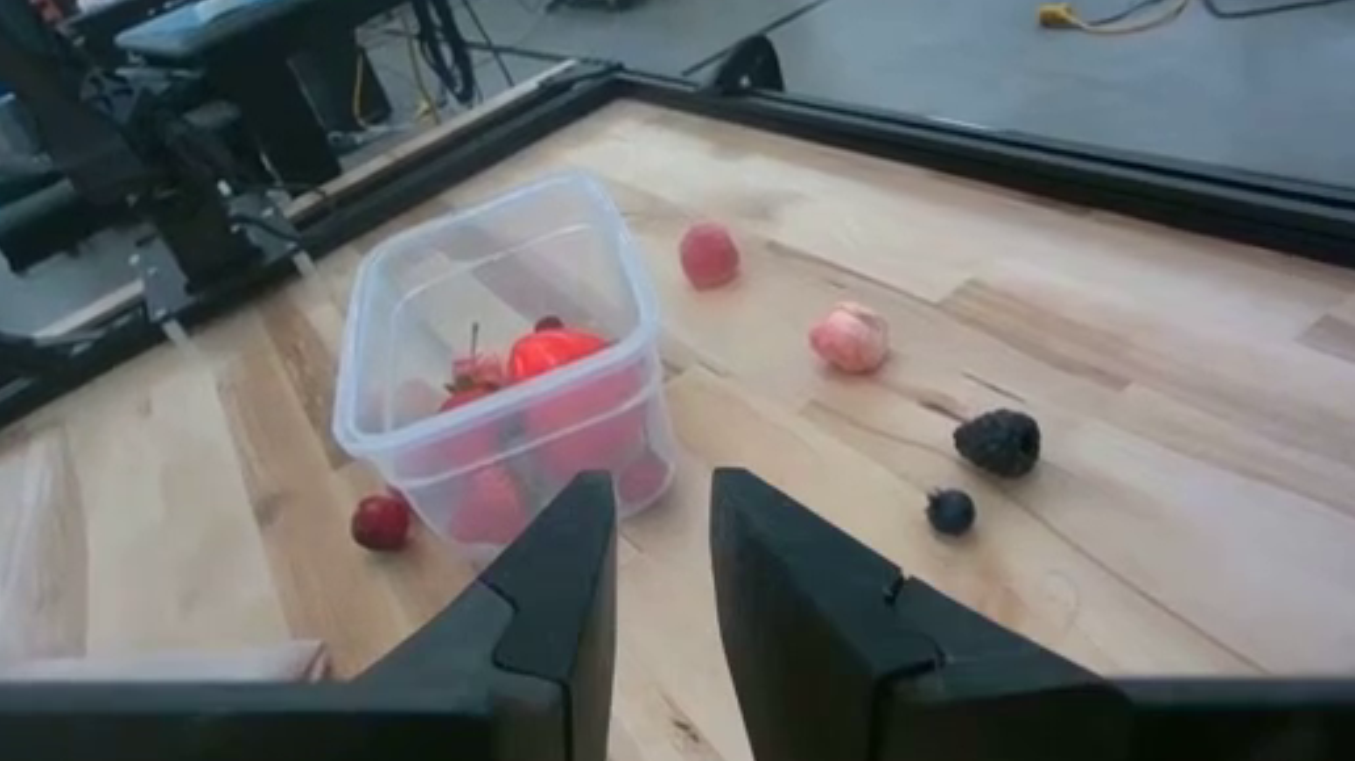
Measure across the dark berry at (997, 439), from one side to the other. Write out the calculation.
Real size: about 2.3 cm
Edge pixels: (997, 410), (997, 476)
Size in the image = 476 - 410 = 66 px
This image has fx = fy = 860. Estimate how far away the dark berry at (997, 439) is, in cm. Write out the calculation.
Distance from the camera = focal length * real size / size in the image = 860 * 2.3 / 66 = 30.0 cm
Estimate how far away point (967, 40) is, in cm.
275.0
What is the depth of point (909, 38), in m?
2.926
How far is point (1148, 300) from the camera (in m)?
0.340
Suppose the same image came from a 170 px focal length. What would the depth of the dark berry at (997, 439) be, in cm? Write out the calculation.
Distance from the camera = focal length * real size / size in the image = 170 * 2.3 / 66 = 5.9 cm
